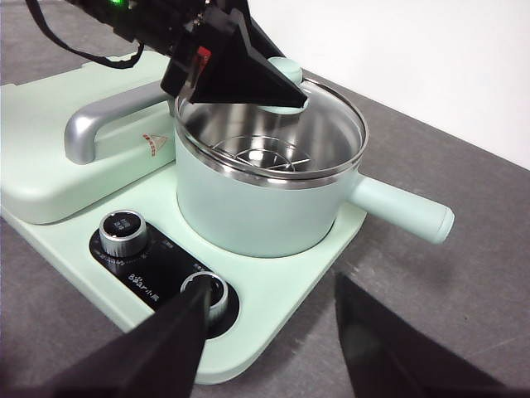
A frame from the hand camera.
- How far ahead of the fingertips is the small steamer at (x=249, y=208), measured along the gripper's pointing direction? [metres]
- 0.146 m.
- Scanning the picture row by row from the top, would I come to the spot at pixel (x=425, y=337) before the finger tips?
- No.
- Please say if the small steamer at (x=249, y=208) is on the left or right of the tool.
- That's left.
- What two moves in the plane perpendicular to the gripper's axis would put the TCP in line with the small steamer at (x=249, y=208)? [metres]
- It's 0.017 m left and 0.033 m down in the gripper's frame.
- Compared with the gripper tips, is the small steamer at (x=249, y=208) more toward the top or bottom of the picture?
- The small steamer at (x=249, y=208) is closer to the top edge than the gripper tips.
